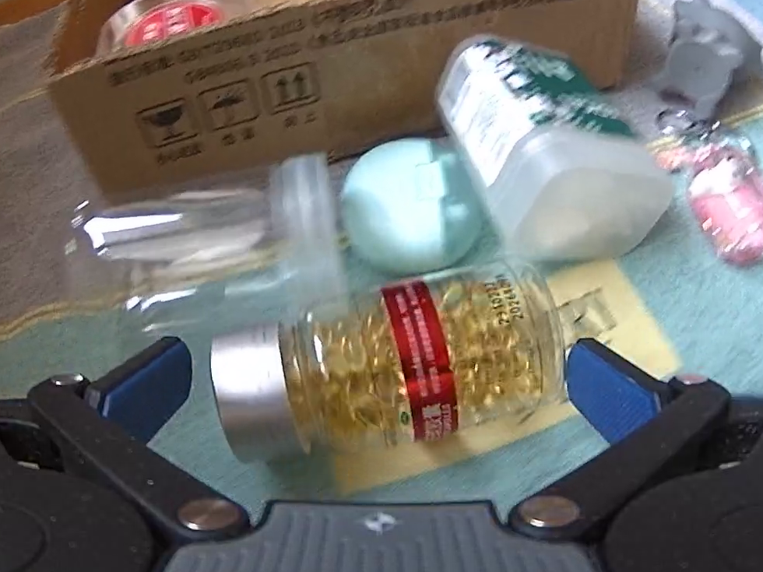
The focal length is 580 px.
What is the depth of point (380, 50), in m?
0.216
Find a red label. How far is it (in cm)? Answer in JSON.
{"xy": [409, 303], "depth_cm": 15.1}
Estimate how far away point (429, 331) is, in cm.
14.6
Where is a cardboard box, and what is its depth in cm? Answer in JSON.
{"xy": [335, 68], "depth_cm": 21.5}
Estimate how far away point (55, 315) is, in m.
0.203
